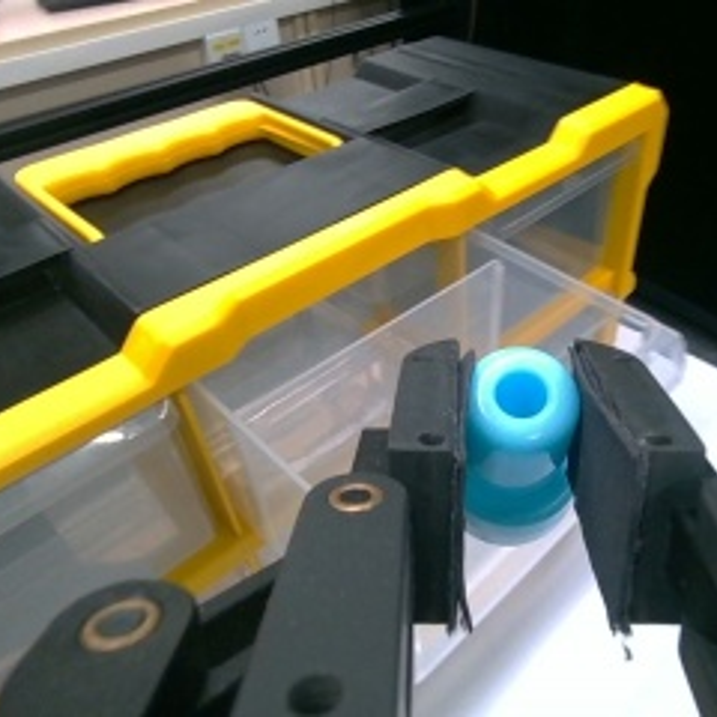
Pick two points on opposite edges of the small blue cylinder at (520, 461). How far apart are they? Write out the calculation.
True span: about 3.1 cm
Edge pixels: (517, 545), (525, 348)
Span in the image = sqrt((525 - 517)^2 + (545 - 348)^2) = 197 px
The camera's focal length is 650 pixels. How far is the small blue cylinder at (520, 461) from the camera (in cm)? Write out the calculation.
Depth = focal length * true span / span in the image = 650 * 3.1 / 197 = 10.2 cm
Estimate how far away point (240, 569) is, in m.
0.247
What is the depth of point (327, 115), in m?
0.292
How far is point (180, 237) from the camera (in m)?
0.212
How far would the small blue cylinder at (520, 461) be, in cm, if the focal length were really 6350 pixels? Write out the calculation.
Depth = focal length * true span / span in the image = 6350 * 3.1 / 197 = 99.9 cm
